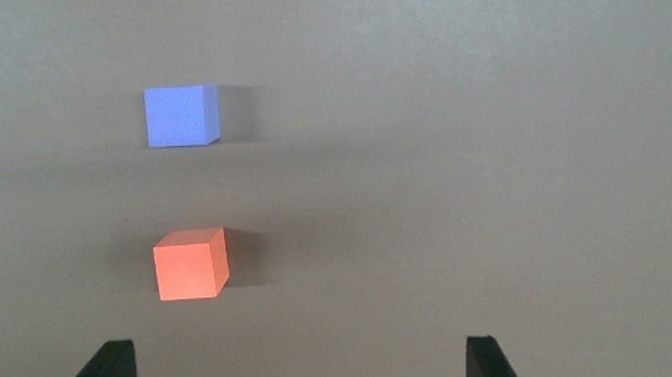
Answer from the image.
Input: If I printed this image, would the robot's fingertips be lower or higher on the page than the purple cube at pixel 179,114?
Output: lower
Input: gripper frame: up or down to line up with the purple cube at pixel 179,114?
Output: up
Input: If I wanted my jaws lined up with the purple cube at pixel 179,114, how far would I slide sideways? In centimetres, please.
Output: left 14.5 cm
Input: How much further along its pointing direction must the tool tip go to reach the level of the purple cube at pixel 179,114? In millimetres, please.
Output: 407 mm
